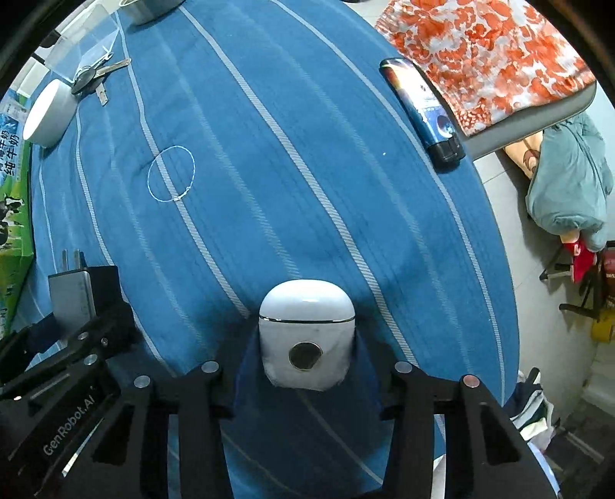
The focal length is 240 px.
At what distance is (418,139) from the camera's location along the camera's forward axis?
11.6 cm

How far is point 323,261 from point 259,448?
13.6 centimetres

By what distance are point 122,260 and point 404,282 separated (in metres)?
0.166

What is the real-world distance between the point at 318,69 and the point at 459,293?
6.43 inches

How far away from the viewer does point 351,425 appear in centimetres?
12.4

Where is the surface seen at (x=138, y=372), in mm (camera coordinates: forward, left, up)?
(117, 113, -76)

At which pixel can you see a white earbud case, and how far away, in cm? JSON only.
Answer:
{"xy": [306, 334], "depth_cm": 9.6}

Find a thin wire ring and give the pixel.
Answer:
(171, 175)

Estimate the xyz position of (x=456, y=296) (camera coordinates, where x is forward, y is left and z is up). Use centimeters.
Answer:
(12.1, -9.1, -2.2)

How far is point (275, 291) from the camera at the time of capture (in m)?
0.105

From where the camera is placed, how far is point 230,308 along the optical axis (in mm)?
118

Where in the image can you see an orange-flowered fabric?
(488, 50)

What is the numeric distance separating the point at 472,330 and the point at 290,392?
12.2cm

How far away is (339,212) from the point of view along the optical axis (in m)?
0.117

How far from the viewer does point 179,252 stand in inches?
4.54

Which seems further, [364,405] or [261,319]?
[364,405]

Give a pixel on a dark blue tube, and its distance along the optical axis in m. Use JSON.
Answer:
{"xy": [423, 107], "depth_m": 0.106}

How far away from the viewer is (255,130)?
0.114 metres

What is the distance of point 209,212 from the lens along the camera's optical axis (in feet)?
0.377
